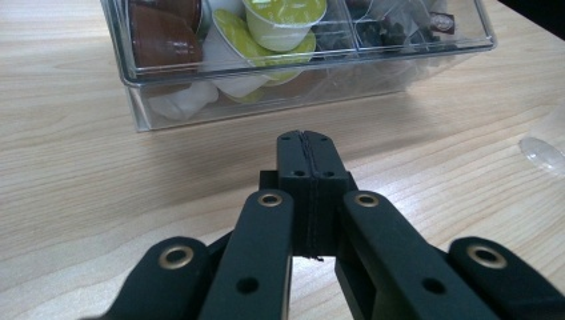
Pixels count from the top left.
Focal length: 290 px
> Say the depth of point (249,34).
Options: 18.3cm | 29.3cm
18.3cm
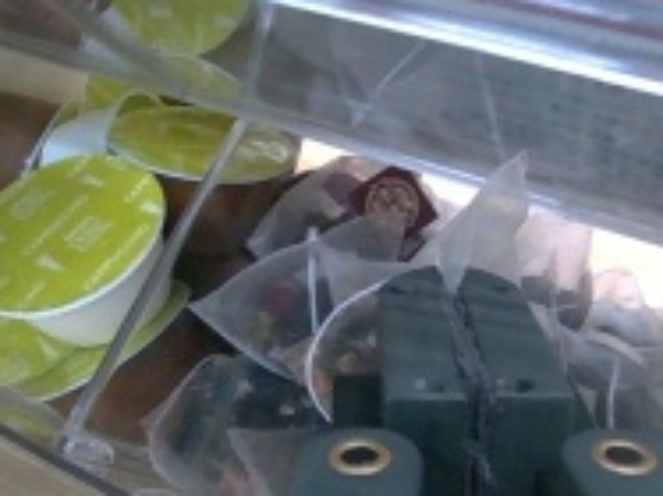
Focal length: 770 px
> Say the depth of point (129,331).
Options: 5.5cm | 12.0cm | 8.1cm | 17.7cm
17.7cm
